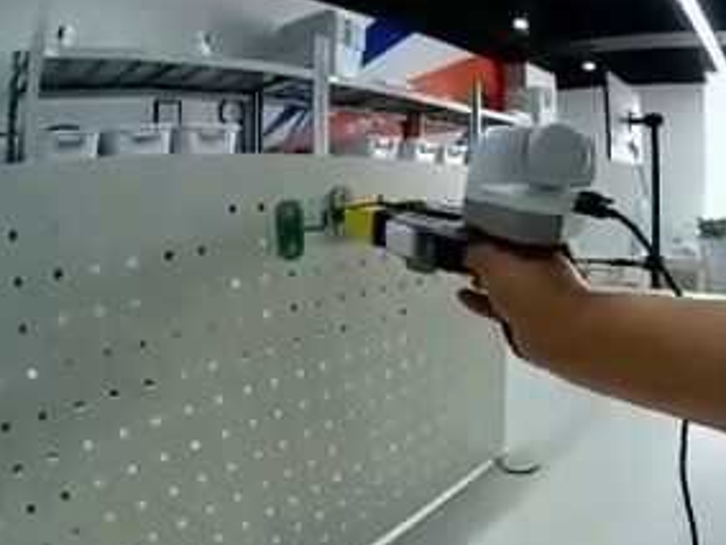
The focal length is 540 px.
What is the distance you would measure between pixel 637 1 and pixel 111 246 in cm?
505.7

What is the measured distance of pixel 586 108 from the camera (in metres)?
5.48

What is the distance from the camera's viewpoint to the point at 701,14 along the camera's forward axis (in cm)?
309.9

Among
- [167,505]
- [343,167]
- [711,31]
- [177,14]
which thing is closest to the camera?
[167,505]

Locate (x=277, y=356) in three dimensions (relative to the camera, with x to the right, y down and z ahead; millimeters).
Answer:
(-66, 62, 402)

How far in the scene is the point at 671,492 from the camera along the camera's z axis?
50.8cm

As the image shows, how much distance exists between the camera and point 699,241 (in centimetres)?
297.0

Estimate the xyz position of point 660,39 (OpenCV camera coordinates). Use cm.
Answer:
(282.1, -245.2, 447.4)

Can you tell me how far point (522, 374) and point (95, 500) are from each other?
85.0cm

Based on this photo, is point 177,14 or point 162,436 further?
point 177,14

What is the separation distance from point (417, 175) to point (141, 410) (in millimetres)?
325

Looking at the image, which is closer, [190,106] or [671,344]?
[671,344]

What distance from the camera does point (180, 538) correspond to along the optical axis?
336mm

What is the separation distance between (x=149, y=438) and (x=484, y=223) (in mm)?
257

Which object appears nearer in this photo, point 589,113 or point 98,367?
point 98,367

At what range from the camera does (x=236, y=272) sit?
14.69 inches

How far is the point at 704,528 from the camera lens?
0.43 m

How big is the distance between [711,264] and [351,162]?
121.99 inches

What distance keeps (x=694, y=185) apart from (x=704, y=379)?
5.71 m

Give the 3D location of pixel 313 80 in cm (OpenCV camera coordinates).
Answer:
(-30.1, -102.3, 277.8)

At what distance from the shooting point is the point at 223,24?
9.705 feet

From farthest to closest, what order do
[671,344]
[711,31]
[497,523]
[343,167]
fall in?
[711,31]
[497,523]
[343,167]
[671,344]

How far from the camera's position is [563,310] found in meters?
0.29
